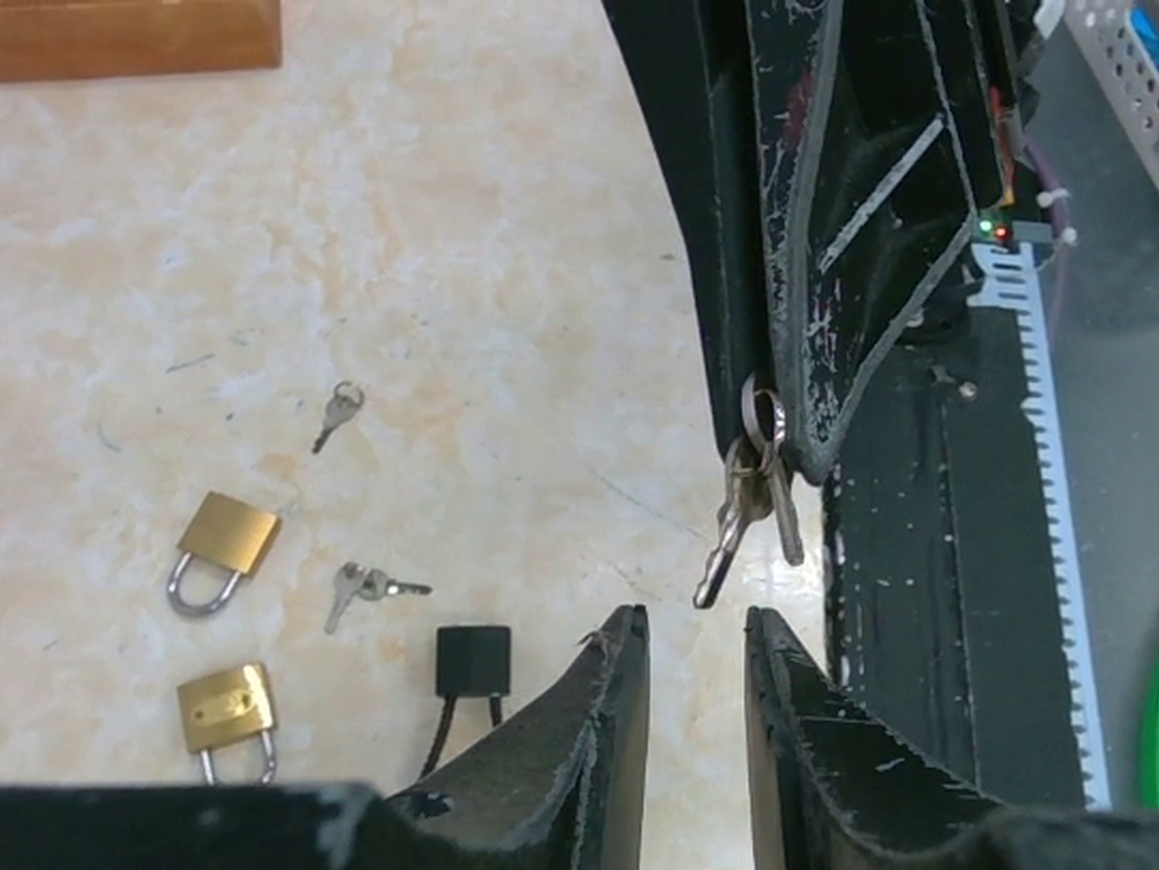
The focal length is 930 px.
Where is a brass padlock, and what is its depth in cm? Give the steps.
Pixel: (229, 533)
Edge pixels: (186, 614), (245, 505)
Span in the image = √((245 - 186)² + (614 - 505)²) = 124 px
Physical span ≈ 5.7 cm
Depth = focal length × physical span / span in the image = 930 × 5.7 / 124 = 42.8 cm
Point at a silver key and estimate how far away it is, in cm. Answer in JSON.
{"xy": [745, 507], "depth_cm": 15.9}
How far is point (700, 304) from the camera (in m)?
0.16
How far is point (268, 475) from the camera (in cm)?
45.8
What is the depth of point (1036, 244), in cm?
55.6
